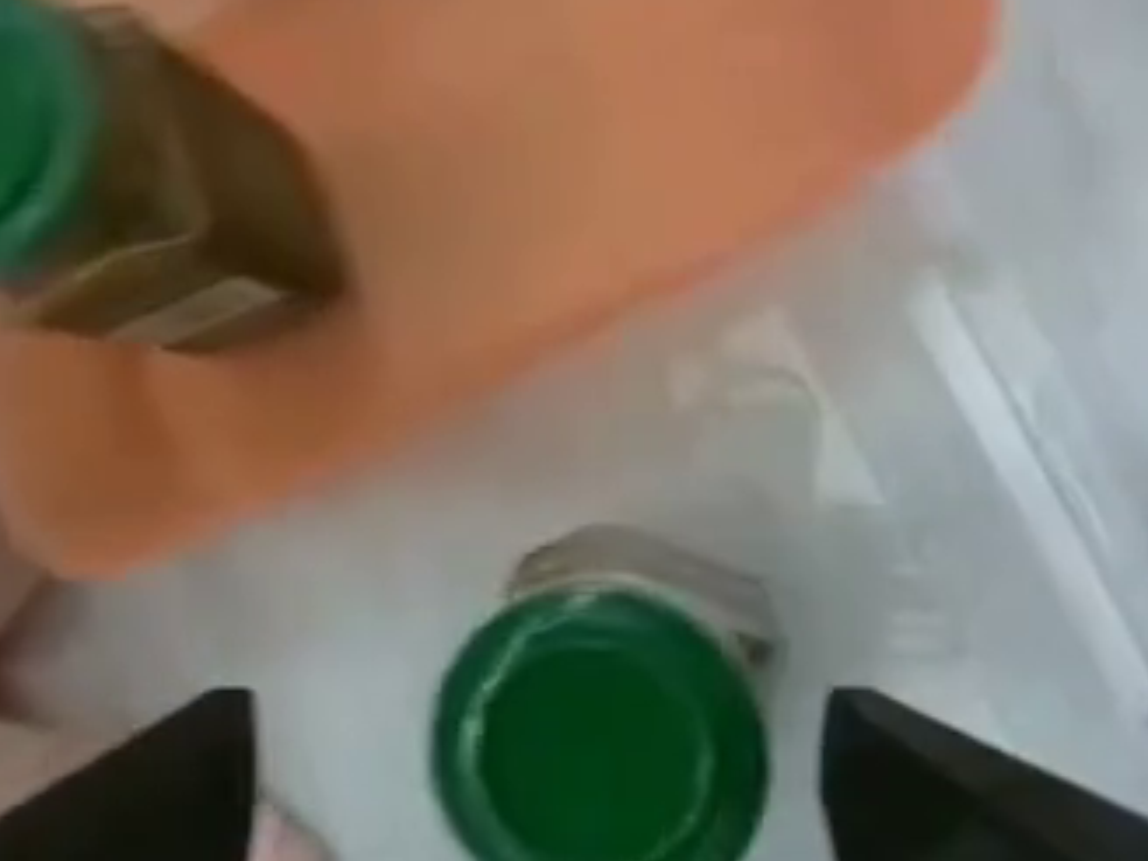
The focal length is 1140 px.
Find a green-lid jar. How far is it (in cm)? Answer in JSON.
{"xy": [600, 750], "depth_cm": 14.2}
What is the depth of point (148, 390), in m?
0.265
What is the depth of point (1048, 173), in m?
0.229
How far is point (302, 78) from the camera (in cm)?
25.6
